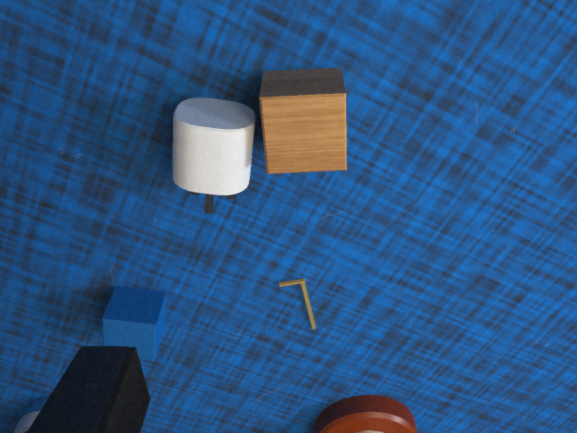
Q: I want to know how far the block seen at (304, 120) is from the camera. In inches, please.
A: Maybe 10.8 in.
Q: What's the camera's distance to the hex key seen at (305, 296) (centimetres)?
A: Approximately 38.9 cm.
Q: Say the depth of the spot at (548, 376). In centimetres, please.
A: I'd say 43.7 cm.
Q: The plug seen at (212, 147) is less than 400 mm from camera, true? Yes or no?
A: yes
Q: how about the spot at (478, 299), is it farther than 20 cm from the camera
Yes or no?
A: yes
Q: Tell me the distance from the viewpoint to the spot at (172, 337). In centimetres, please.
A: The depth is 41.7 cm.
